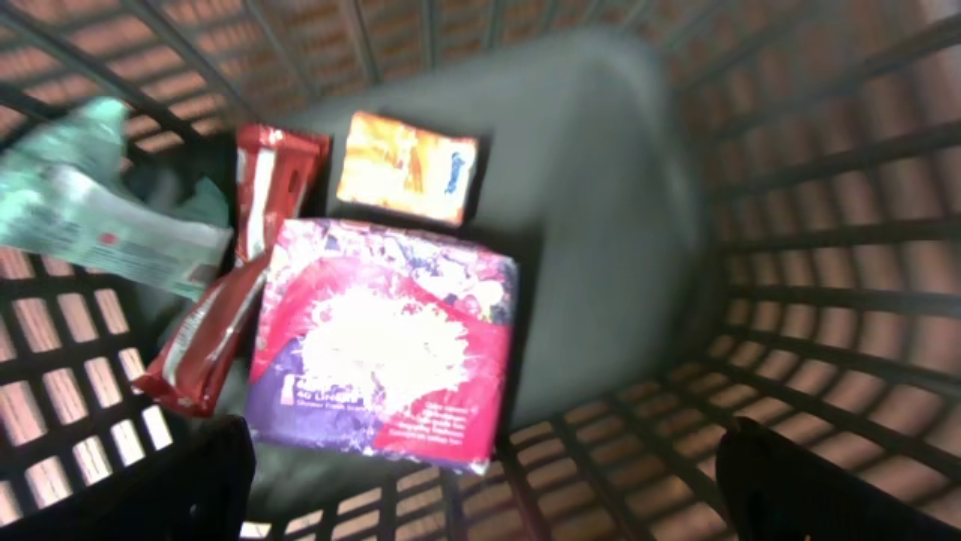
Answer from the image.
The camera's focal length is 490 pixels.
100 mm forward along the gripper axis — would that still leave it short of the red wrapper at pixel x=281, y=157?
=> yes
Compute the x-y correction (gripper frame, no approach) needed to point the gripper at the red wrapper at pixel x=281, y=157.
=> left 118 mm / up 7 mm
